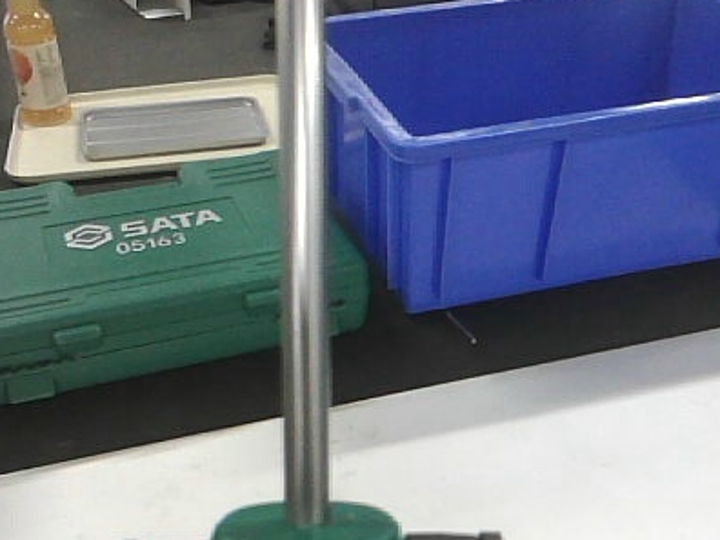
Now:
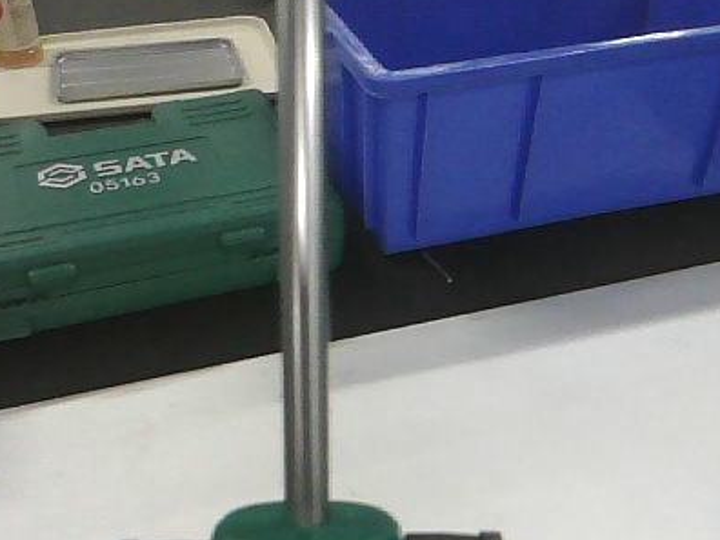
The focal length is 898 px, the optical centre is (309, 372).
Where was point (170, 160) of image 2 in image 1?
[195, 221]
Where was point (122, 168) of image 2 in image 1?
[148, 228]
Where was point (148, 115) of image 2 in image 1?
[174, 175]
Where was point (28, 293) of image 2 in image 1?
[53, 354]
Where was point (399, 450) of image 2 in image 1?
[424, 515]
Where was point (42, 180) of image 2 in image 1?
[70, 241]
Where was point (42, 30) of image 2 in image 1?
[71, 88]
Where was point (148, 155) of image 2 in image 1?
[173, 216]
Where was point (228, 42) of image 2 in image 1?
[252, 101]
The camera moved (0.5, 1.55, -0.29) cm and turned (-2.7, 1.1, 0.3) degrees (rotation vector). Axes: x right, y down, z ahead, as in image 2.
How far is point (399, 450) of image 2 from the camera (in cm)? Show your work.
Match in image 1: (424, 515)
Lens distortion: small
With the camera's turn undone = (424, 515) rotated by (2.7, -1.1, -0.3) degrees = (406, 471)
Parallax in y = 471 − 450 = 21 px
Pixels from centre = 471 − 372 = 99 px
Depth = (focal length × move down − pixels from centre × move ahead) ÷ parallax = (898 × 1.55 − 99 × (-0.29)) ÷ 21 = (1391.9 − (-28.71)) ÷ 21 = 1420.61 ÷ 21 = 67.6 cm
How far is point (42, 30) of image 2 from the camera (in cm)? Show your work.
Match in image 1: (71, 88)
Lens distortion: small
With the camera's turn undone = (71, 88) rotated by (2.7, -1.1, -0.3) degrees = (47, 40)
Parallax in y = 40 − 30 = 10 px
Pixels from centre = 40 − 372 = -332 px
Depth = (focal length × move down − pixels from centre × move ahead) ÷ parallax = (898 × 1.55 − (-332) × (-0.29)) ÷ 10 = (1391.9 − 96.28) ÷ 10 = 1295.62 ÷ 10 = 129.6 cm
